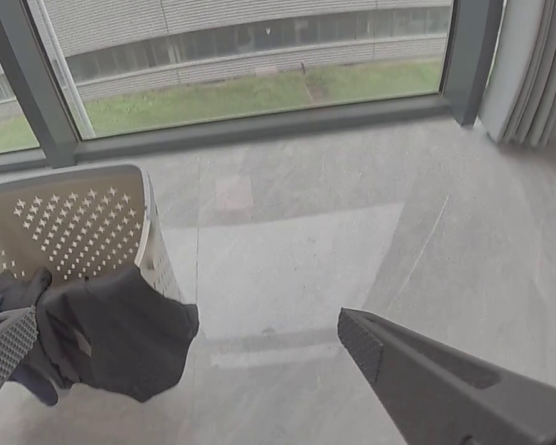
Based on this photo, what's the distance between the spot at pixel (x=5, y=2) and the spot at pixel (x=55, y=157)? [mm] Around 561 millimeters, point to point.
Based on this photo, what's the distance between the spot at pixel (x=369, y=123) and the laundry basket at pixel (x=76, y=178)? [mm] Around 1012 millimeters, point to point.
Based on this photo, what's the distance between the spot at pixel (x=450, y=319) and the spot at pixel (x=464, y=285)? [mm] Around 97 millimeters, point to point.
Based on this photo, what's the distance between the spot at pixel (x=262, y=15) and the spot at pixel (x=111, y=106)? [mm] Around 617 millimeters, point to point.
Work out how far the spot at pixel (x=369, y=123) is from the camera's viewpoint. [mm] I'd estimate 1175 millimeters.
